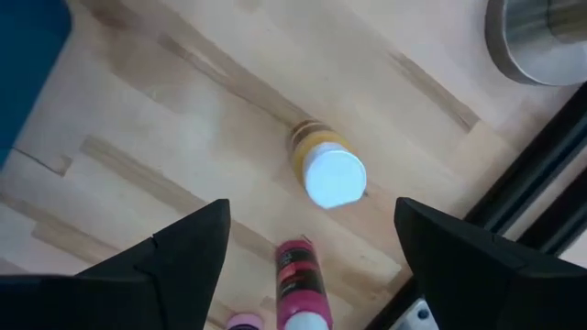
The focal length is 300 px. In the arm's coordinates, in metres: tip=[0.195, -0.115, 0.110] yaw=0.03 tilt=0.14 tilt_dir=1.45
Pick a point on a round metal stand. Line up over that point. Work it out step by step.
Round metal stand: at (535, 27)
Spot straight below the gripper: (316, 194)
Offset right in the image: about 0.154 m
Offset up in the image: about 0.086 m
Image right, in the arm's axes = (cos(yaw), sin(yaw)) = (cos(0.03), sin(0.03)) = (1.000, 0.030)
Image up, in the arm's axes = (-sin(yaw), cos(yaw)) = (-0.030, 1.000)
Move = offset right * image right + offset up * image up = 0.154 * (1.000, 0.030) + 0.086 * (-0.030, 1.000) = (0.151, 0.091) m
New position = tip + move = (0.195, -0.115) + (0.151, 0.091) = (0.346, -0.024) m
Length of the move = sqrt(0.151^2 + 0.091^2) = 0.176 m
Already lined up (within 0.02 m)? 0.176 >= 0.02, so no
